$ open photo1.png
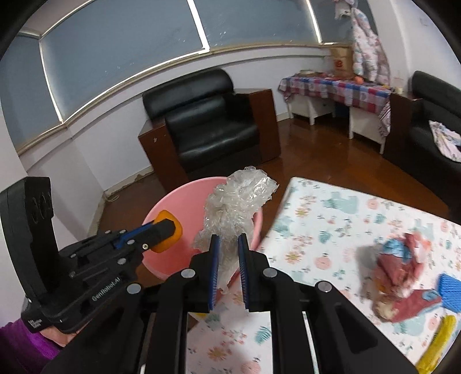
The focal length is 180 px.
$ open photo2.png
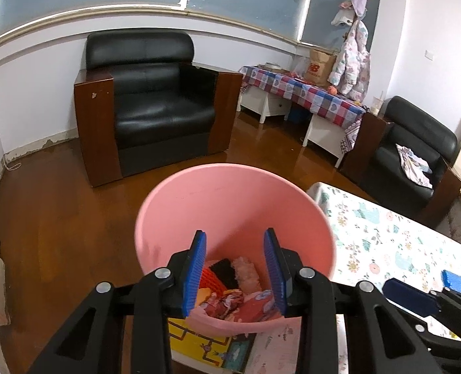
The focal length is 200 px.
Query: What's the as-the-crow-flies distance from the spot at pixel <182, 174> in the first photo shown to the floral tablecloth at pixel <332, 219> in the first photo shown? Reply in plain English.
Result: Between the spot at pixel <182, 174> in the first photo shown and the floral tablecloth at pixel <332, 219> in the first photo shown, the distance is 39 inches.
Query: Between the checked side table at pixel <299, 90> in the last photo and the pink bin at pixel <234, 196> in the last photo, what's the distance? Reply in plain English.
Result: The Euclidean distance from the checked side table at pixel <299, 90> in the last photo to the pink bin at pixel <234, 196> in the last photo measures 60 inches.
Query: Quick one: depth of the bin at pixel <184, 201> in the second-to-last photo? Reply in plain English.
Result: The bin at pixel <184, 201> in the second-to-last photo sits 15 inches from the camera.
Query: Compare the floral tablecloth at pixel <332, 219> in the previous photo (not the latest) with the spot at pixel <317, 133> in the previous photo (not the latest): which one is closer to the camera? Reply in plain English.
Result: Looking at the floral tablecloth at pixel <332, 219> in the previous photo (not the latest) and the spot at pixel <317, 133> in the previous photo (not the latest), the camera sits closer to the floral tablecloth at pixel <332, 219> in the previous photo (not the latest).
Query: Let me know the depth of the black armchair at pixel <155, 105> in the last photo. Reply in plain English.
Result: The black armchair at pixel <155, 105> in the last photo lies at roughly 38 inches from the camera.
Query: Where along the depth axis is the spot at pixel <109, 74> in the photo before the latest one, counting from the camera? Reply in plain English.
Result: The estimated depth of the spot at pixel <109, 74> in the photo before the latest one from the camera is 41 inches.
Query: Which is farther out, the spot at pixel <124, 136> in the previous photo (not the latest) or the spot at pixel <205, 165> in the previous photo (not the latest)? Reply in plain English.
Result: Looking at the spot at pixel <124, 136> in the previous photo (not the latest) and the spot at pixel <205, 165> in the previous photo (not the latest), the one further back is the spot at pixel <124, 136> in the previous photo (not the latest).
